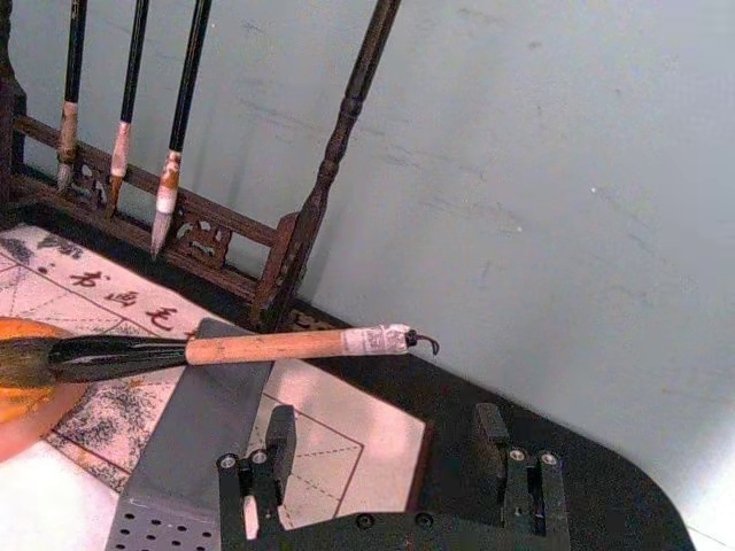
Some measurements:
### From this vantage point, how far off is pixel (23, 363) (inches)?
9.0in

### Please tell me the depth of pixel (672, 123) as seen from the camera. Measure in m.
0.329m

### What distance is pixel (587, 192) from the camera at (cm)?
36.1cm

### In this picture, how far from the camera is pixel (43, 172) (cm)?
47.8cm

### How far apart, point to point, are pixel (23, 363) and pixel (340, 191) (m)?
0.272m

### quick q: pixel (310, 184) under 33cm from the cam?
no

